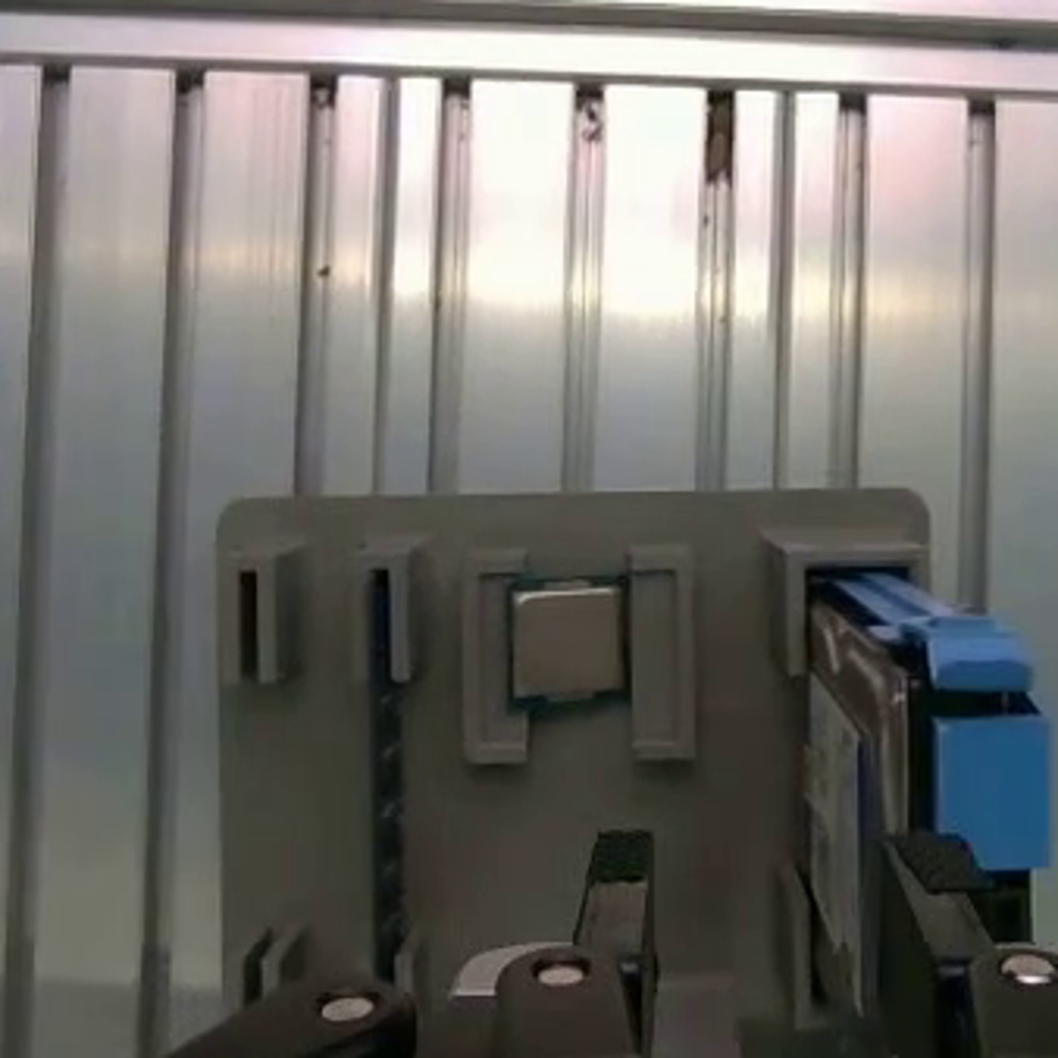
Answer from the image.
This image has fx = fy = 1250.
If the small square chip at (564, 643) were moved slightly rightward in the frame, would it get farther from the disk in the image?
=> no
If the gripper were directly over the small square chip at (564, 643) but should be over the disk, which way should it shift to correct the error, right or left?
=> right
